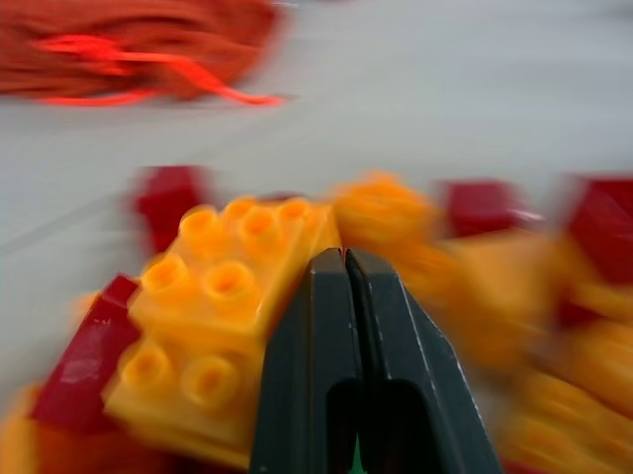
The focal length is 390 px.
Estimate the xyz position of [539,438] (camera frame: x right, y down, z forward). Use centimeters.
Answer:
(5.9, 5.3, 10.2)

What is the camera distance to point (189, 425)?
0.244 ft

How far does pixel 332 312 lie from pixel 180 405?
37 millimetres

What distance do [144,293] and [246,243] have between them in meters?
0.025

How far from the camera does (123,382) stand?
0.257 feet

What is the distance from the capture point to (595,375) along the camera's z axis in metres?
0.109

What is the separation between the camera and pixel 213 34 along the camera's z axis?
306 millimetres

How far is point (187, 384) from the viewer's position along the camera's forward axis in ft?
0.251

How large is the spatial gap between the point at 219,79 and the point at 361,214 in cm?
23.0

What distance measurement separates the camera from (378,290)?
0.233 feet

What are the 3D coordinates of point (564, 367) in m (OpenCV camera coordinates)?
(0.075, 0.039, 0.117)

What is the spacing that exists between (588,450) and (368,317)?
0.260 feet

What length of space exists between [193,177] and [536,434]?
0.150 meters

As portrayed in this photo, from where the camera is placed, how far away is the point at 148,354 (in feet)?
0.266

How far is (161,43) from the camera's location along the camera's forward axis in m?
0.317

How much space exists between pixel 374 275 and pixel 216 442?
4.4cm

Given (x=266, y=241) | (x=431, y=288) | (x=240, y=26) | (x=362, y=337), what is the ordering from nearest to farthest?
(x=362, y=337)
(x=266, y=241)
(x=431, y=288)
(x=240, y=26)

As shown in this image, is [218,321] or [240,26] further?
[240,26]

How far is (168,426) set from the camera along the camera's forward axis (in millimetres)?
76

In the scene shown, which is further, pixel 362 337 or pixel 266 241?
pixel 266 241

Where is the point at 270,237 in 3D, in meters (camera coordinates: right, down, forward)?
(-0.011, 0.000, 0.092)

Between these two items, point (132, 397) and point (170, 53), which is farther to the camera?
point (170, 53)

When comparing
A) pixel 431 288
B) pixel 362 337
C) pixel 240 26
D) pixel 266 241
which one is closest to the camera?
pixel 362 337
